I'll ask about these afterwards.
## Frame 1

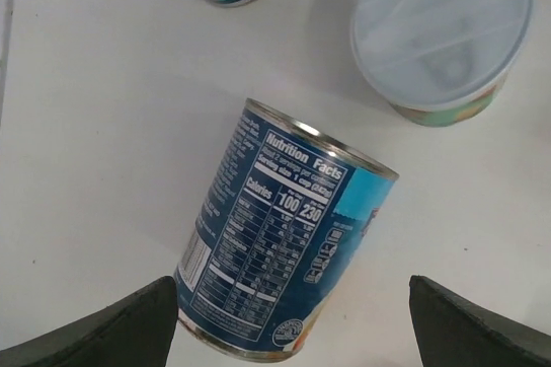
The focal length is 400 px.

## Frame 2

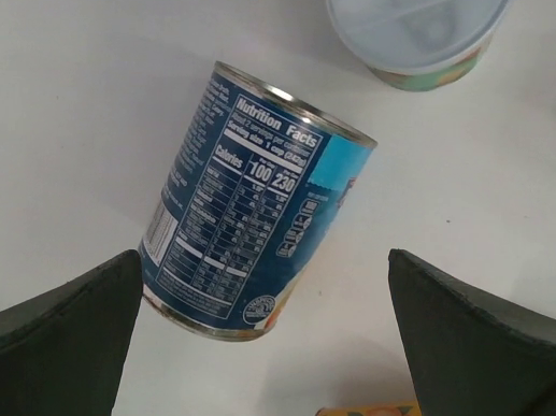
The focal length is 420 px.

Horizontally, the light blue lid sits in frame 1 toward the right.
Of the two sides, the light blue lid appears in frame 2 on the right.
